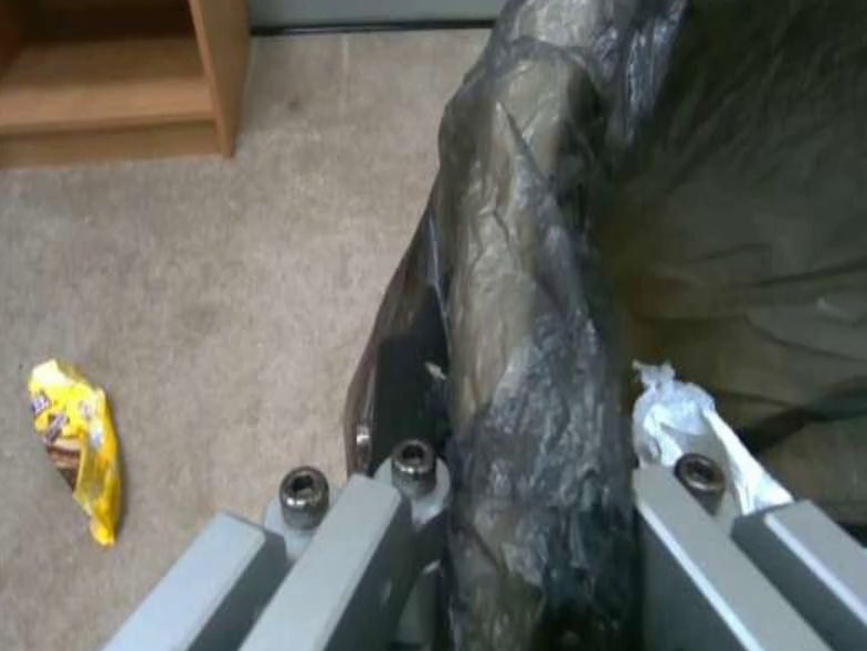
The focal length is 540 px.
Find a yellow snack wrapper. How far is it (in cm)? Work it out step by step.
Position in the image: (71, 410)
Edges: (52, 459), (117, 443)
Apparent span = √((117 − 52)² + (459 − 443)²) = 67 px
True span ≈ 7.2 cm
Depth = focal length × true span / apparent span = 540 × 7.2 / 67 = 58.0 cm
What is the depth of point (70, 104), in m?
0.846
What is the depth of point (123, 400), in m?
0.640
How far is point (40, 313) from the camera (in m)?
0.713
